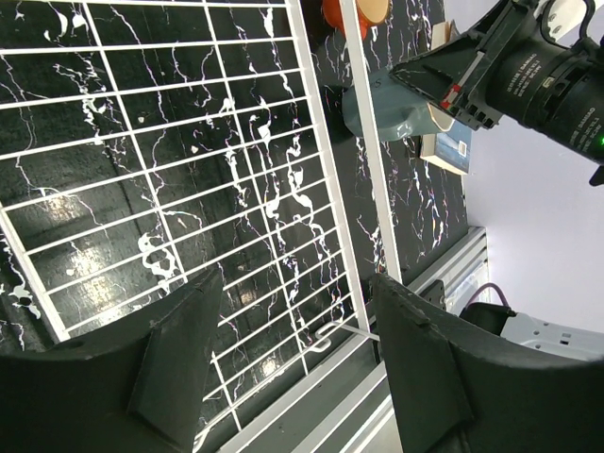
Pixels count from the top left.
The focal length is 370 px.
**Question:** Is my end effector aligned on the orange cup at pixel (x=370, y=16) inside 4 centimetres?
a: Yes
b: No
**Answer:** b: No

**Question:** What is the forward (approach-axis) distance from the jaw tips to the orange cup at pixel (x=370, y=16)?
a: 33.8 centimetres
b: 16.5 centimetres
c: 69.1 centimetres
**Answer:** a: 33.8 centimetres

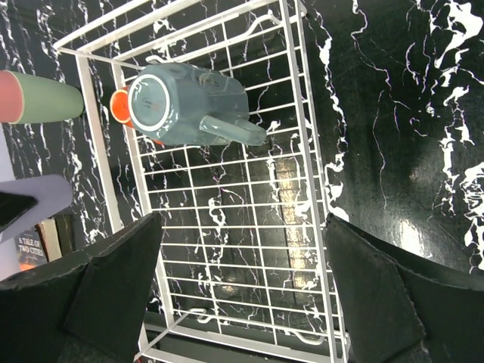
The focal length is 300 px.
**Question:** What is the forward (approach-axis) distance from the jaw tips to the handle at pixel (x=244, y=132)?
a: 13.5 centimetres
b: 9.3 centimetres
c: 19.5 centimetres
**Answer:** a: 13.5 centimetres

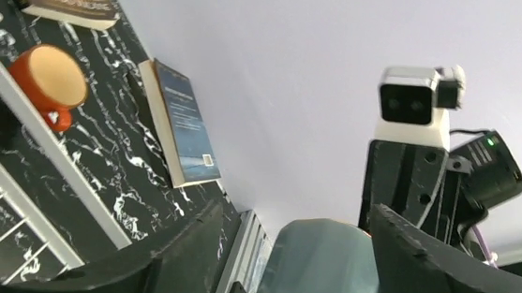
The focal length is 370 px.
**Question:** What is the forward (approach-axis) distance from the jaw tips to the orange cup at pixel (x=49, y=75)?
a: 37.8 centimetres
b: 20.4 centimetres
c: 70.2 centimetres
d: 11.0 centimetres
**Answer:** b: 20.4 centimetres

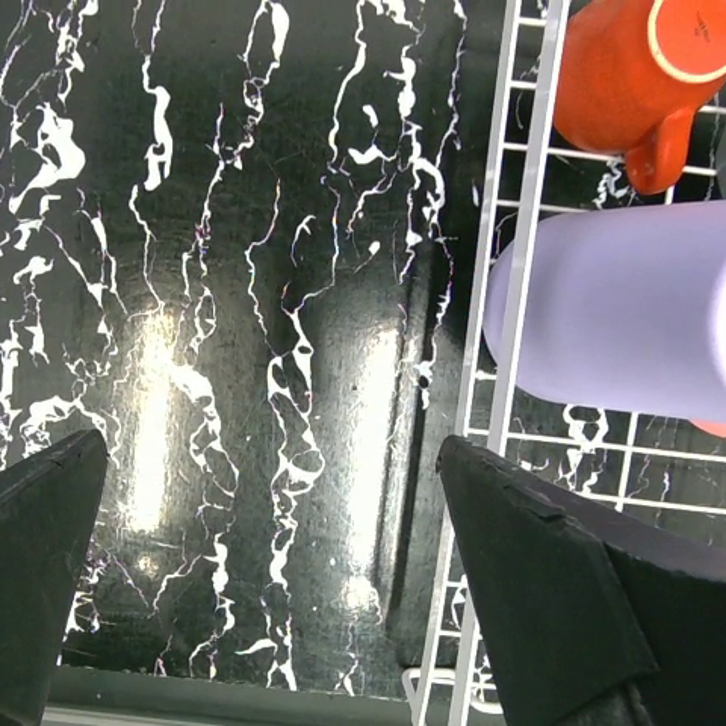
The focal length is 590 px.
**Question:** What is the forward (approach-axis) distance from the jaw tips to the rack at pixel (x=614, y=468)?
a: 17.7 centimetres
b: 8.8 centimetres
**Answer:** b: 8.8 centimetres

